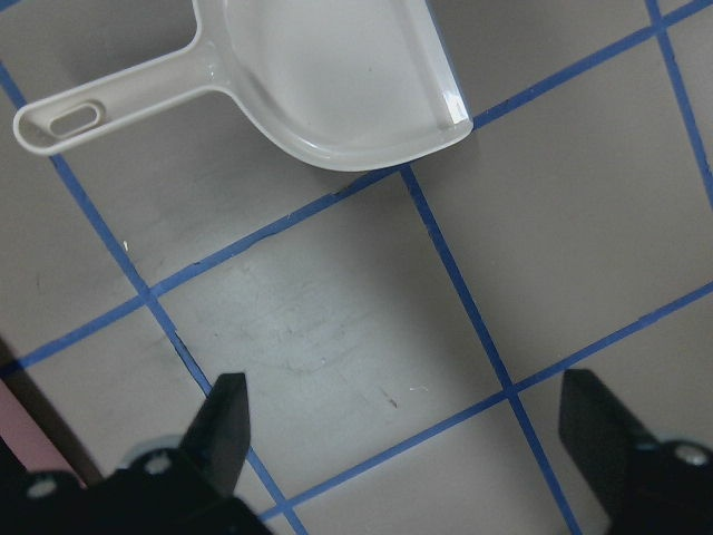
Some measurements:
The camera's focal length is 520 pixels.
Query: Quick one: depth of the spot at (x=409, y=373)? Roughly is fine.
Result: Estimated at 46 centimetres.
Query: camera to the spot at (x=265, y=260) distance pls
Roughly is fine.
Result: It's about 43 centimetres away.
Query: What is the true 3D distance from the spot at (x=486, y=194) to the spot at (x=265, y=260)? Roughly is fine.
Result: Close to 20 centimetres.
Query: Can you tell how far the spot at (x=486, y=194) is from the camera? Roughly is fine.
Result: Roughly 44 centimetres.
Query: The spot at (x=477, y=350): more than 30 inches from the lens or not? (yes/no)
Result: no
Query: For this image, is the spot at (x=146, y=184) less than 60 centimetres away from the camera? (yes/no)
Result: yes
